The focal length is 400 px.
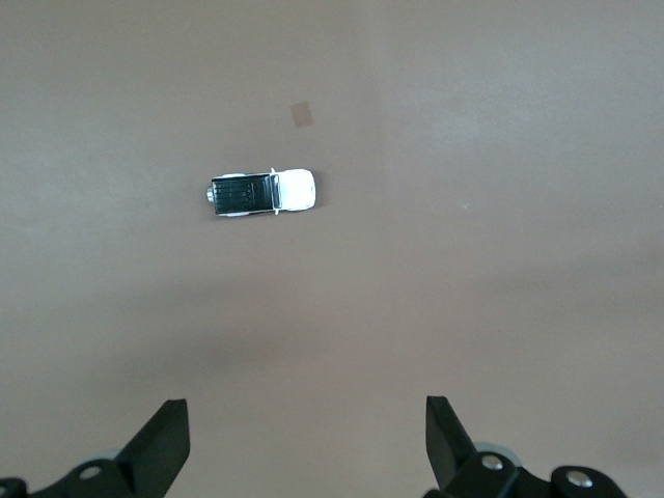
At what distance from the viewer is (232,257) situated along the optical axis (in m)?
0.543

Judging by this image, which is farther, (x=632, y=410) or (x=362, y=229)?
(x=632, y=410)

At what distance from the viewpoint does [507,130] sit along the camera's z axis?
521 mm

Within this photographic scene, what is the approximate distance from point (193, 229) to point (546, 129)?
483 millimetres

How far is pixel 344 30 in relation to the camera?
50.0 centimetres

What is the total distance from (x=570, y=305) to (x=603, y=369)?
0.111 metres

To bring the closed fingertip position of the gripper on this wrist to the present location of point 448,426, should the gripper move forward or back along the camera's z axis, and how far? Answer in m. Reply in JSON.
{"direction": "back", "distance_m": 0.040}

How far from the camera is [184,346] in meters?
0.560

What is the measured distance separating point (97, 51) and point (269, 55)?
21.6cm

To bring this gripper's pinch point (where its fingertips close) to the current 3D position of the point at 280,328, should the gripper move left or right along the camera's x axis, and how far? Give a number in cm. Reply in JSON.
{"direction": "left", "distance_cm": 6.5}

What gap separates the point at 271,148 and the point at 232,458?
0.446 m

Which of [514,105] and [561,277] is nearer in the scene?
[514,105]

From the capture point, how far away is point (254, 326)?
0.557 m

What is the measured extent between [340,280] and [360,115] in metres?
0.218

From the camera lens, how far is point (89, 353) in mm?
560

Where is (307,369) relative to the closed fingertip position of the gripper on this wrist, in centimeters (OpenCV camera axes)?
(-2.9, 10.2, 40.3)

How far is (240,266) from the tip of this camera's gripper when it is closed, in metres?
0.401

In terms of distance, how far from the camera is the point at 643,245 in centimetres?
54.5

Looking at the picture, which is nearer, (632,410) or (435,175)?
(435,175)

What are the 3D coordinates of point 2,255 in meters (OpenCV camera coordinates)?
(-0.448, 0.003, 0.537)

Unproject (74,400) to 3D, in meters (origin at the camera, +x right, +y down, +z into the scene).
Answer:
(-0.373, 0.211, 0.570)

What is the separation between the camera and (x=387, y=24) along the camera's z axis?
0.500 metres

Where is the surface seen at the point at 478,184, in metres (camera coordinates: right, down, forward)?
(0.190, -0.092, 0.531)

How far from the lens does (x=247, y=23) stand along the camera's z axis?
49.8 cm

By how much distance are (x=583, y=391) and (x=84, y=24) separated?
831mm
